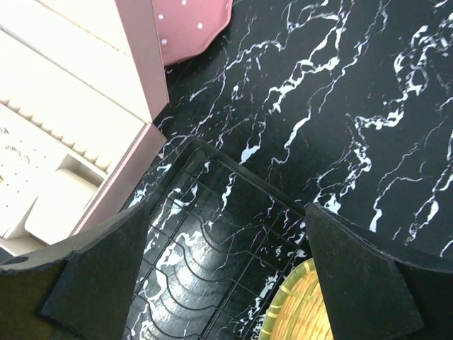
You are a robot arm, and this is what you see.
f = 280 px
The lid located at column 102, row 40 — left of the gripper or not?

yes

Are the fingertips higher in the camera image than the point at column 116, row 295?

yes

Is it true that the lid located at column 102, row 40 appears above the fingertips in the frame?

yes

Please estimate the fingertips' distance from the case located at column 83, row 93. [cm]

21.6

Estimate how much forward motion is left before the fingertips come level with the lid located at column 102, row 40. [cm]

13.2

